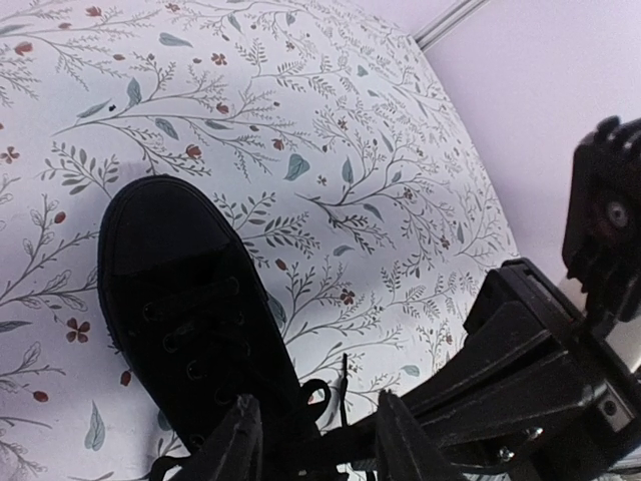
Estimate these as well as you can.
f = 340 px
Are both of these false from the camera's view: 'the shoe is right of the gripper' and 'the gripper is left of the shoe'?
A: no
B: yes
B
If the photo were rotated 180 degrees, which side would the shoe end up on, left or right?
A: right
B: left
A
